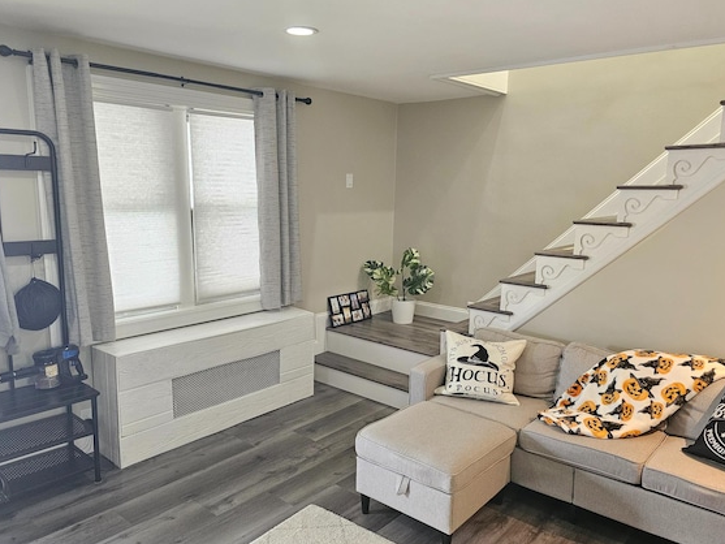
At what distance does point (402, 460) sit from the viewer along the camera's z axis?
8.29 feet

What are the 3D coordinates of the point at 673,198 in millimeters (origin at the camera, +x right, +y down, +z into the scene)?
(1659, -391, 2977)

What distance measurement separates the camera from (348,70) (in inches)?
152

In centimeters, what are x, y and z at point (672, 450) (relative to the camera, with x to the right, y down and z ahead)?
(143, 82, 254)

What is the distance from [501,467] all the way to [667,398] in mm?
868

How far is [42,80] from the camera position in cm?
291

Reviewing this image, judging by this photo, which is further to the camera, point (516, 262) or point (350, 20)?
point (516, 262)

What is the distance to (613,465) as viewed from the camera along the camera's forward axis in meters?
2.50

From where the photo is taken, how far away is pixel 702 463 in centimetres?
241

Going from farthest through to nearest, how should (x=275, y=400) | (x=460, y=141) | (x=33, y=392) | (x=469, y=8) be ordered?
1. (x=460, y=141)
2. (x=275, y=400)
3. (x=33, y=392)
4. (x=469, y=8)

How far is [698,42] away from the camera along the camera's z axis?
9.70 feet

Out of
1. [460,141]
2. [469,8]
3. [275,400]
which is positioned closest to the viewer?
[469,8]

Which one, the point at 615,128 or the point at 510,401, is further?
the point at 615,128

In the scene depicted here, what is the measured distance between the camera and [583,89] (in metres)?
4.21

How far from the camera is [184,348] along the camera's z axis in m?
3.45

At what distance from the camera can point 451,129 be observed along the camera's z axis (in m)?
4.98

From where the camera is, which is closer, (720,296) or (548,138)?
(720,296)

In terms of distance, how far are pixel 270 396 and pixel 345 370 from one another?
67cm

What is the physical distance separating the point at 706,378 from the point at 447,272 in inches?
106

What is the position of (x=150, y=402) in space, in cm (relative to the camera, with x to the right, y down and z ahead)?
(-126, 78, 330)

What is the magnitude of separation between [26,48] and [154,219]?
113cm

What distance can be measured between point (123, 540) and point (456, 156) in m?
3.85

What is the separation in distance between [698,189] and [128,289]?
331 cm
